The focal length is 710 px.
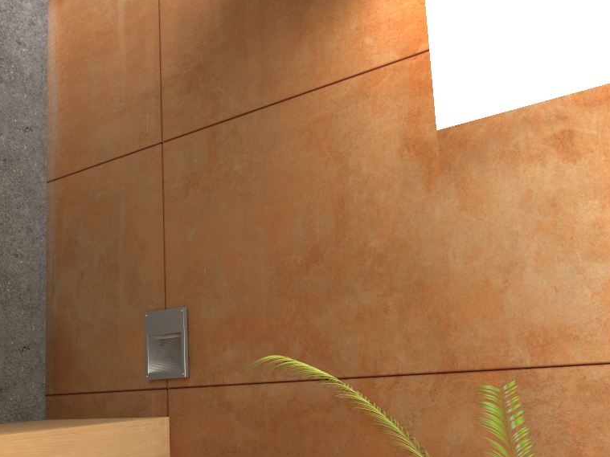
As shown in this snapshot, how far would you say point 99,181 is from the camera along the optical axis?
3.12m

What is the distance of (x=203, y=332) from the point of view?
2.62 metres

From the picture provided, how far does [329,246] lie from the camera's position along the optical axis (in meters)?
2.32

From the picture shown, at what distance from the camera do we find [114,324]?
2935 mm

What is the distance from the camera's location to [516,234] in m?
1.93

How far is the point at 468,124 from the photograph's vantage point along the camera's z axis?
2.07m

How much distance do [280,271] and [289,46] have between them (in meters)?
0.80

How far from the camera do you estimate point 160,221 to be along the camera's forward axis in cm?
284

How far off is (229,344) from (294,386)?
326 millimetres

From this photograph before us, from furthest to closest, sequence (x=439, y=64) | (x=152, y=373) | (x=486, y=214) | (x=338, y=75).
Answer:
(x=152, y=373) > (x=338, y=75) > (x=439, y=64) > (x=486, y=214)

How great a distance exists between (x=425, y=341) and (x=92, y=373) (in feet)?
5.15

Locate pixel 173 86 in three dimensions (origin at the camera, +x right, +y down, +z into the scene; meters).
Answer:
(-0.53, -0.57, 2.90)

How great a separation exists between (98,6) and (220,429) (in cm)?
198

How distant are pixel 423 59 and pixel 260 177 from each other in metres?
0.71

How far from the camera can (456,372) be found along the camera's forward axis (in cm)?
199

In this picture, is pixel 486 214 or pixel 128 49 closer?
pixel 486 214

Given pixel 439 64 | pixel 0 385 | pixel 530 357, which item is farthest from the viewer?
pixel 0 385

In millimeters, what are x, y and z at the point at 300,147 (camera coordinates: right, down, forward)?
(-16, -277, 2449)

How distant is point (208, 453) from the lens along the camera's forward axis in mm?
2526

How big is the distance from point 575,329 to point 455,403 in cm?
40

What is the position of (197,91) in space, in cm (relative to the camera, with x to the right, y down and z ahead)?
(-42, -53, 281)

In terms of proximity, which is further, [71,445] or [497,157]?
[71,445]

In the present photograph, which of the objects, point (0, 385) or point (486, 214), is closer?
point (486, 214)
